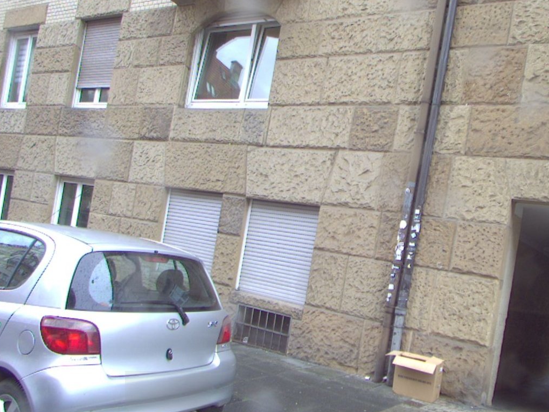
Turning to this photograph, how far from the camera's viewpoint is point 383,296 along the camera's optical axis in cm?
672

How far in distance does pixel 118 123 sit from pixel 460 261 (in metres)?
7.23

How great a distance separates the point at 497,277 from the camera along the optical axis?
5.86m

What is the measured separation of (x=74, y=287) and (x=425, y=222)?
4389mm

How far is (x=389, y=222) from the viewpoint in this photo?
6840mm

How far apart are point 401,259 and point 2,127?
10.6 m

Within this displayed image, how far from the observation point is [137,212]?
10.0m

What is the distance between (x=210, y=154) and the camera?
29.8 feet

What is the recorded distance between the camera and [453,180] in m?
6.37

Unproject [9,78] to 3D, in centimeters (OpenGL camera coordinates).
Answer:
(-620, 284, -1403)

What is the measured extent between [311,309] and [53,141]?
24.2 feet

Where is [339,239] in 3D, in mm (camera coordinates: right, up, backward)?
(904, -433, -7257)

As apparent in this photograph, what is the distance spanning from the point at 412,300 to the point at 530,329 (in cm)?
520

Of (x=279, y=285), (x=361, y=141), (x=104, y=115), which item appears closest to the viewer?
(x=361, y=141)

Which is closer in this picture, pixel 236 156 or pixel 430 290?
pixel 430 290

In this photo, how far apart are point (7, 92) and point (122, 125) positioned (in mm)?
4874

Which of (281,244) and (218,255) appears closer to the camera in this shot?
(281,244)

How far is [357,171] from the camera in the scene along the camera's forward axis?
7247 mm

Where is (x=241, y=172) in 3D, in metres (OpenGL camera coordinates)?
(-0.49, 0.49, -8.58)

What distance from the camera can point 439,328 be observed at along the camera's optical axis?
6.15 metres

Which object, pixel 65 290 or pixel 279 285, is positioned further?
pixel 279 285

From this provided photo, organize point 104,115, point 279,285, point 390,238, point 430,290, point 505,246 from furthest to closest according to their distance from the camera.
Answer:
point 104,115
point 279,285
point 390,238
point 430,290
point 505,246

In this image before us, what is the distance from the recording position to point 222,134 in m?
8.98
